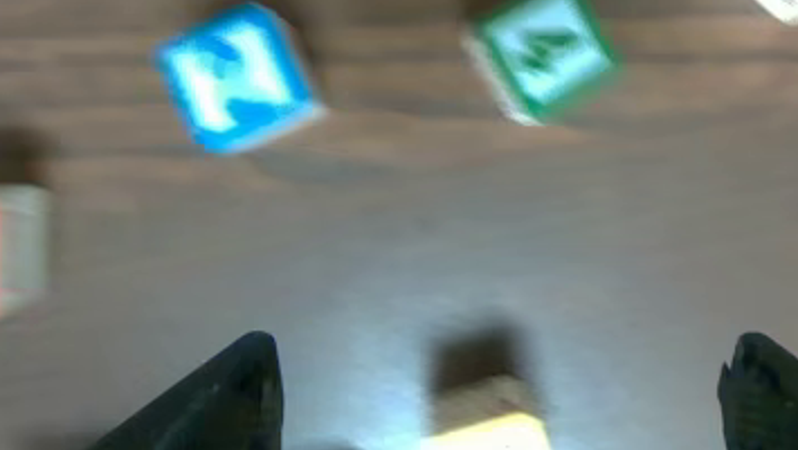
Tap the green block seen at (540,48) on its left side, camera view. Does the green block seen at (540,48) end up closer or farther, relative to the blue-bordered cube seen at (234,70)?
Farther
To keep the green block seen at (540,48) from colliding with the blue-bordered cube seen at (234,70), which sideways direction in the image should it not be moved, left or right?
Left
